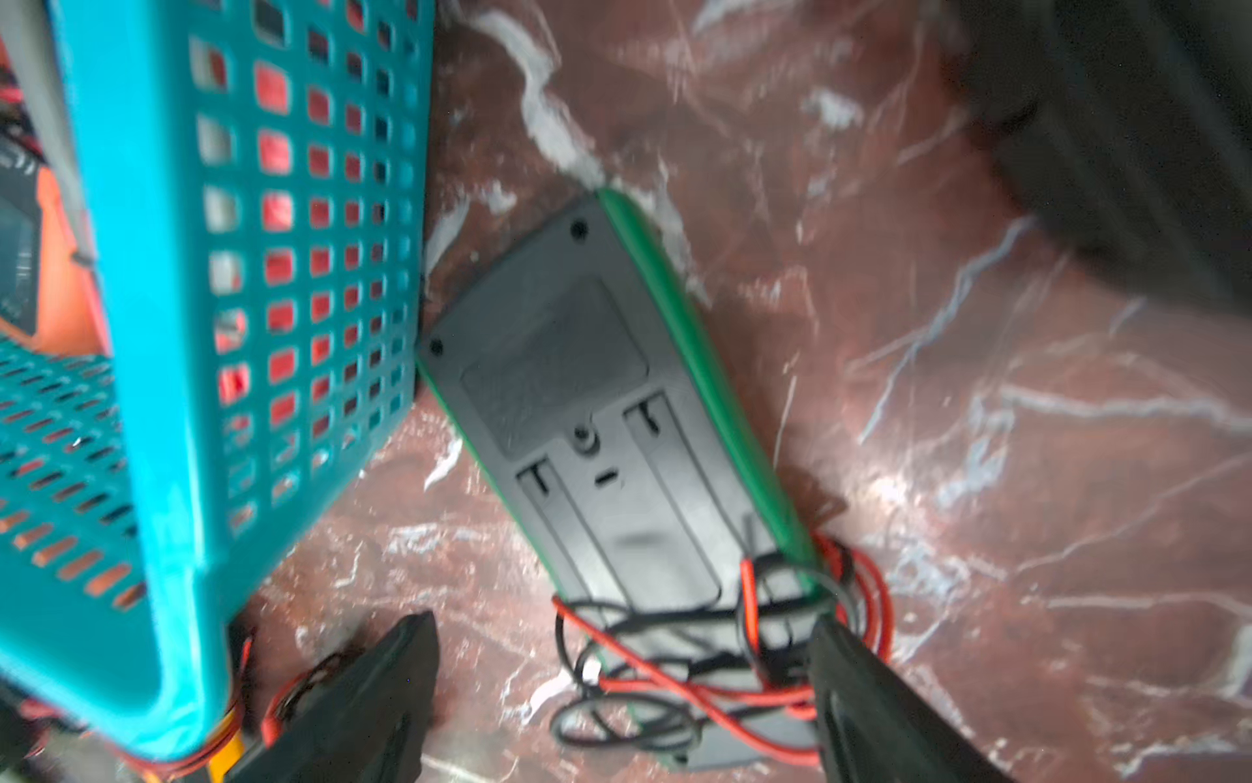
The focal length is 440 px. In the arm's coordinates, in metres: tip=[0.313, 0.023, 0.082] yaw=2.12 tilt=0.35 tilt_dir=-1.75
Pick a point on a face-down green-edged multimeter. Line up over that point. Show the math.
Face-down green-edged multimeter: pixel (576, 406)
Where the gripper would land: (653, 531)
Gap right in the picture ≈ -0.024 m
Gap up in the picture ≈ 0.036 m
Picture right, in the arm's axes = (cos(yaw), sin(yaw)) = (cos(2.12), sin(2.12)) = (-0.522, 0.853)
Picture up, in the arm's axes = (-sin(yaw), cos(yaw)) = (-0.853, -0.522)
Move = gap right * picture right + gap up * picture up = -0.024 * (-0.522, 0.853) + 0.036 * (-0.853, -0.522) = (-0.018, -0.039) m
Goal = tip + move = (0.313, 0.023) + (-0.018, -0.039) = (0.295, -0.016) m
Distance to move = sqrt((-0.018)^2 + (-0.039)^2) = 0.043 m
Lined up before the move (within 0.02 m)? 0.043 >= 0.02, so no
